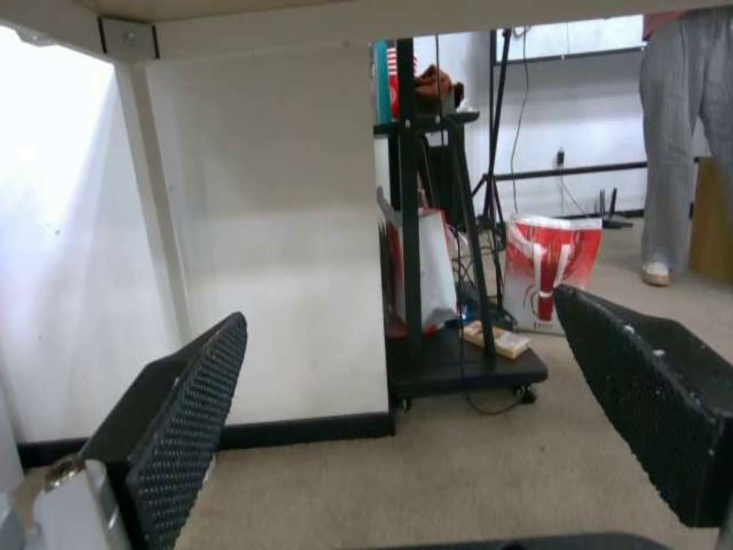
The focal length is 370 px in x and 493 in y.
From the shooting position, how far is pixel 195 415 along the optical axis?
83mm

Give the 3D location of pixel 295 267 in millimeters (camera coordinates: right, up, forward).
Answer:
(-165, 24, 833)

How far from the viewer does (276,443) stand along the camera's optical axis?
91.4 centimetres

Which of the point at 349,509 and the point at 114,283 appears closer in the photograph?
the point at 349,509

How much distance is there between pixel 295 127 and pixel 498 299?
942mm

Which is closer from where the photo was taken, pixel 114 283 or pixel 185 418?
pixel 185 418

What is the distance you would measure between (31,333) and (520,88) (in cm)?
290.6

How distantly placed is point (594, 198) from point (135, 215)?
10.074 feet

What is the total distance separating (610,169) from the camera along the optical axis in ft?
8.682

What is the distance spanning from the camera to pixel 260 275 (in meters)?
0.836

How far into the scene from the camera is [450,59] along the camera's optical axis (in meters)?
2.610

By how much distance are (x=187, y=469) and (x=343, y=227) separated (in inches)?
29.36

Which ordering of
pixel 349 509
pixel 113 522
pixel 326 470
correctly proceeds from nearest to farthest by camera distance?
pixel 113 522
pixel 349 509
pixel 326 470

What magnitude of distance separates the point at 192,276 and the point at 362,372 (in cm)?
42.2

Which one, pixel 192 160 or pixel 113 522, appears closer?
pixel 113 522

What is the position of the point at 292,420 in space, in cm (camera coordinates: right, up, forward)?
(-18.6, -25.3, 91.1)

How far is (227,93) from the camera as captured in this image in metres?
0.756

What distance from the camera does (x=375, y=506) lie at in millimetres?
735

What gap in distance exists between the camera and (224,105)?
0.761 meters

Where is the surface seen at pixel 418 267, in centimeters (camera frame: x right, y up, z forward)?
(12.7, 2.8, 96.7)

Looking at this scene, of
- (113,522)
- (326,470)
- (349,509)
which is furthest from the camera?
(326,470)

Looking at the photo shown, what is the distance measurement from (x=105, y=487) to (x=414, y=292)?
0.932 m

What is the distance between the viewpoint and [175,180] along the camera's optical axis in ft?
2.594
